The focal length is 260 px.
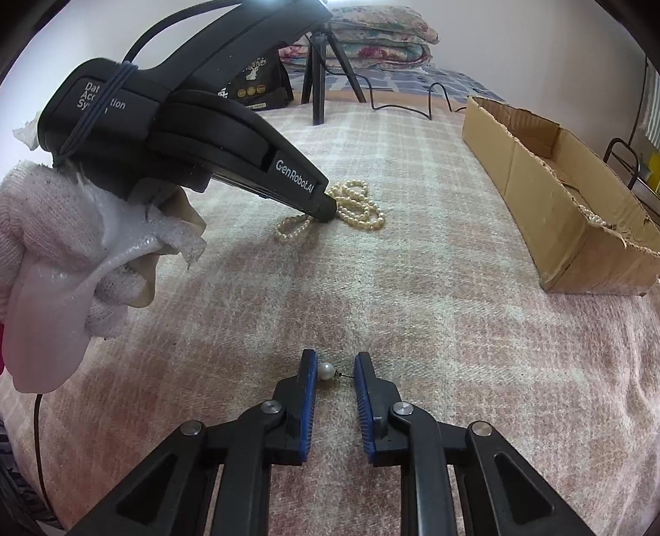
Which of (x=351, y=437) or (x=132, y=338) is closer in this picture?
(x=351, y=437)

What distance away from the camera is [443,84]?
0.648 meters

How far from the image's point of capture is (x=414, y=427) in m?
0.061

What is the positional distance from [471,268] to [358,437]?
0.120 meters

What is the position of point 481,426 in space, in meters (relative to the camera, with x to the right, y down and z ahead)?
(0.045, 0.046, 0.058)

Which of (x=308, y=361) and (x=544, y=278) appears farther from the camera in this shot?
(x=544, y=278)

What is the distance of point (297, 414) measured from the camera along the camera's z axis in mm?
71

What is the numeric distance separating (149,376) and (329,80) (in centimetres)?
82.7

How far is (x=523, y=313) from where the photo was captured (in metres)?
0.127

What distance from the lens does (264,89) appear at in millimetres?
381

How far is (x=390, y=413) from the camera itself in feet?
0.232

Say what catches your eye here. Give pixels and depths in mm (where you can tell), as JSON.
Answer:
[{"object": "necklace", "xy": [357, 206]}, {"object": "single pearl earring", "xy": [328, 370], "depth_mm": 117}]

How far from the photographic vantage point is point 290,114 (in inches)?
14.63

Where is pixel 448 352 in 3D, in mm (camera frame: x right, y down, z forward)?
(60, 42, 119)

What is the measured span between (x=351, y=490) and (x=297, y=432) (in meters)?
0.053

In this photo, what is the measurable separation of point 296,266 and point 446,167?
0.600 ft

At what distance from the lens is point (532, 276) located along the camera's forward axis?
0.470 feet

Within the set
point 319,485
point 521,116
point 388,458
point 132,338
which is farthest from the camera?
point 521,116
